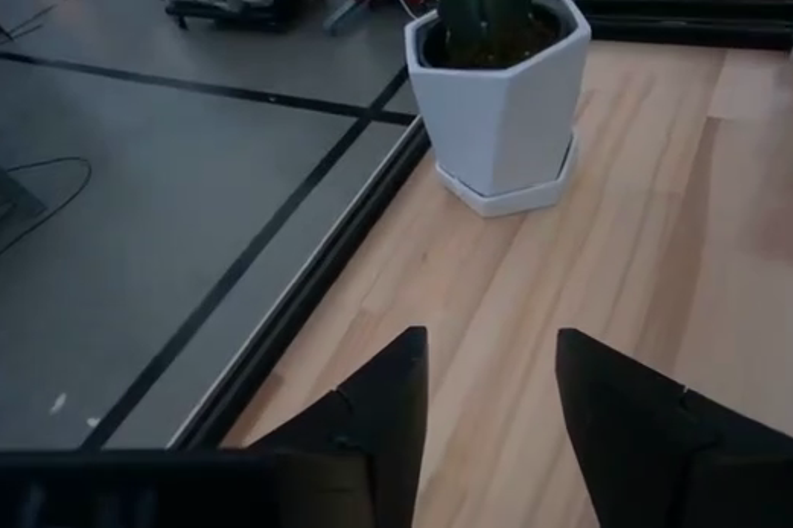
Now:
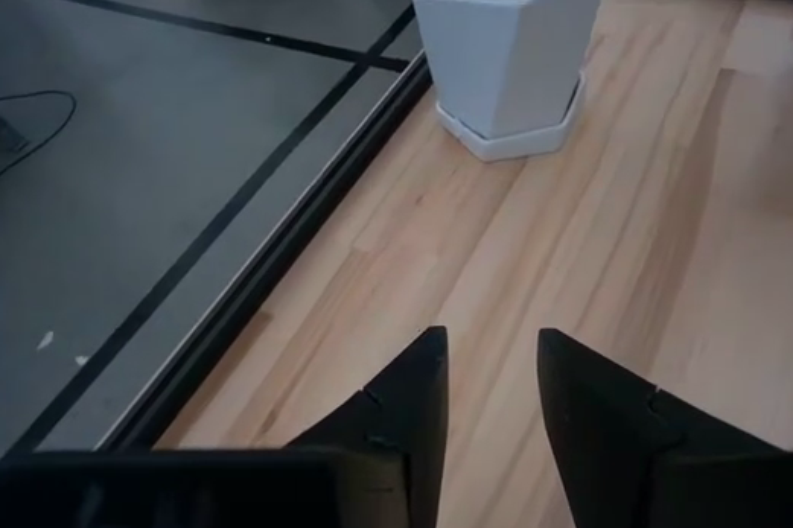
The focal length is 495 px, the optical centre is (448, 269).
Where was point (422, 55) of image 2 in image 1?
[419, 120]
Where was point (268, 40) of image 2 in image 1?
[273, 100]
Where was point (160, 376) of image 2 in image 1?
[174, 445]
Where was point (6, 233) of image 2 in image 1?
[23, 297]
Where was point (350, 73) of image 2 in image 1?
[353, 128]
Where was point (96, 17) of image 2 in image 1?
[112, 87]
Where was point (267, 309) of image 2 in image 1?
[279, 371]
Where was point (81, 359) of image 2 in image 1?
[93, 421]
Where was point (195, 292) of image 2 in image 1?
[206, 348]
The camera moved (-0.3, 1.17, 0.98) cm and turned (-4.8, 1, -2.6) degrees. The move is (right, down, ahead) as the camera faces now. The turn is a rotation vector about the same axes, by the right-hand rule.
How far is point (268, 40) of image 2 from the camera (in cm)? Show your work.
Same point in image 1: (273, 100)
Lens distortion: small
With the camera's turn undone = (273, 100) rotated by (4.8, -1, 2.6) degrees = (266, 43)
Shift in y = 43 - 40 = 3 px, too small to triangulate
Estimated depth ≈ 228.9 cm
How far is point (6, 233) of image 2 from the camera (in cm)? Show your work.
Same point in image 1: (23, 297)
Lens distortion: small
With the camera's turn undone = (23, 297) rotated by (4.8, -1, 2.6) degrees = (8, 236)
Shift in y = 236 - 233 = 3 px, too small to triangulate
Estimated depth ≈ 182.6 cm
